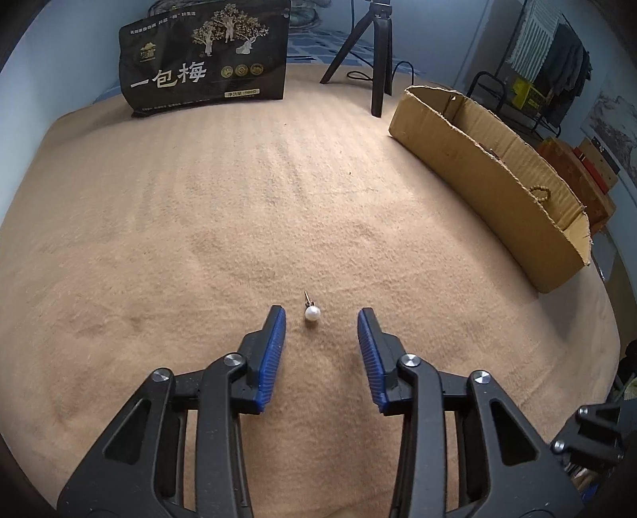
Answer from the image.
(1) how far the point at 291,45 from the pearl stud earring at 313,313
Say it as you would aloud.
Solution: Eighty-two centimetres
(2) how far the cardboard box at 494,175 from the black printed bag at 207,60
Say it as you would aloud.
Solution: Thirty-four centimetres
(3) how far the point at 139,348 from the point at 225,344
Say it as you would aloud.
Solution: Six centimetres
(4) how far the point at 189,266 from the point at 420,175
Say it as you would aloud.
Solution: Twenty-two centimetres
(5) how far the point at 314,415 from the point at 263,180
Say it as you would aloud.
Solution: Seventeen centimetres
